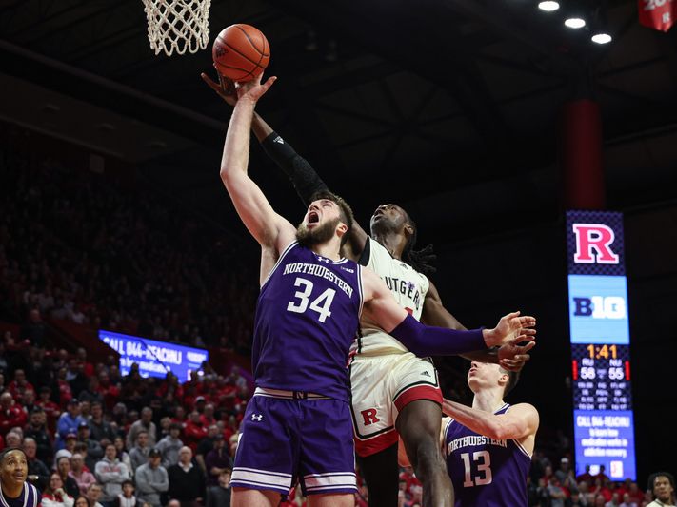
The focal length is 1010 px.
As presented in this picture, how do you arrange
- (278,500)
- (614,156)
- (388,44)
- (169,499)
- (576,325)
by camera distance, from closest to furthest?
1. (278,500)
2. (169,499)
3. (576,325)
4. (388,44)
5. (614,156)

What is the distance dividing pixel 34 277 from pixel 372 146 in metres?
9.72

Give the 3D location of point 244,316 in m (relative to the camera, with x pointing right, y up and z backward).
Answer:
(-2.56, -1.71, -27.43)

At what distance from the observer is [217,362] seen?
24.1 metres

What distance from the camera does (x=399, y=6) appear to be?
828 inches

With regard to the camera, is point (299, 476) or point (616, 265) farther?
point (616, 265)

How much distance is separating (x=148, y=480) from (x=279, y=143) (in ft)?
29.6

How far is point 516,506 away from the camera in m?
5.77

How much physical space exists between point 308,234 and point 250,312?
921 inches

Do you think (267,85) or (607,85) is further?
(607,85)

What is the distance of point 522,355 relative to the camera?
4590mm

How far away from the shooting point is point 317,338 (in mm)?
4492

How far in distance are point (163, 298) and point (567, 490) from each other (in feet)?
38.0

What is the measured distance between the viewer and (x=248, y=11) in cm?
2226

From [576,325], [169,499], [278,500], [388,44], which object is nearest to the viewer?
[278,500]

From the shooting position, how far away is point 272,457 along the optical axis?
14.1 feet

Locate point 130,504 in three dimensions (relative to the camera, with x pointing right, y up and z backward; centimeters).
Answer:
(-262, -317, -1272)

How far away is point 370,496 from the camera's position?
17.6 feet

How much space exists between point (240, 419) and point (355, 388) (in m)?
12.3

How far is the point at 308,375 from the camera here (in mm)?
4429

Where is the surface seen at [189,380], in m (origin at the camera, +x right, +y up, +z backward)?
(-3.28, -2.78, -22.16)

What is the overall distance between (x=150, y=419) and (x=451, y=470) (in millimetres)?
10319

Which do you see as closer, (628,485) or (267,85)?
(267,85)
